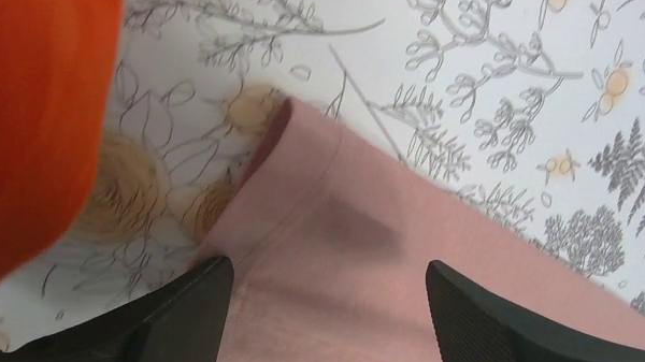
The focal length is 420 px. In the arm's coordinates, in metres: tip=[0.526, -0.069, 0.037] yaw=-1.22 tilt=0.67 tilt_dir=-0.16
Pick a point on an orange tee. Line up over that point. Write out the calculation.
Orange tee: at (59, 3)
Spot straight below the gripper: (311, 253)
Offset right in the picture ≈ -0.072 m
Offset up in the picture ≈ 0.084 m
Picture right, in the arm's axes = (cos(yaw), sin(yaw)) = (cos(-1.22), sin(-1.22)) = (0.344, -0.939)
Picture up, in the arm's axes = (-sin(yaw), cos(yaw)) = (0.939, 0.344)
Move = offset right * picture right + offset up * picture up = -0.072 * (0.344, -0.939) + 0.084 * (0.939, 0.344) = (0.054, 0.097) m
New position = tip + move = (0.526, -0.069) + (0.054, 0.097) = (0.580, 0.028) m
Distance to move = sqrt(0.054^2 + 0.097^2) = 0.111 m
Lined up before the move (within 0.02 m)? 0.111 >= 0.02, so no
